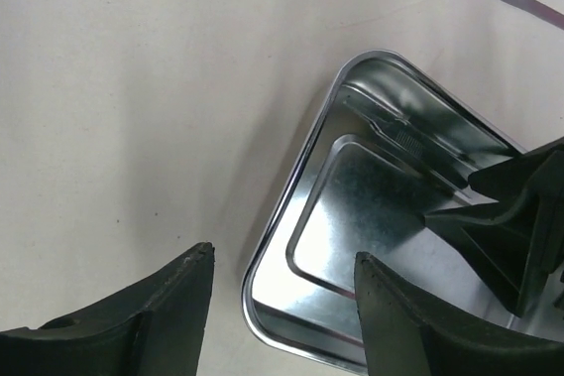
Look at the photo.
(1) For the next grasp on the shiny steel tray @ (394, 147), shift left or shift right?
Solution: Right.
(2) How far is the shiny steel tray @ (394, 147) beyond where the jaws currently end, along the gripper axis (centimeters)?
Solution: 11cm.
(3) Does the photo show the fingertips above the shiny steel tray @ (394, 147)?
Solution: No.
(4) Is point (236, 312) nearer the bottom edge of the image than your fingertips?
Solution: Yes.
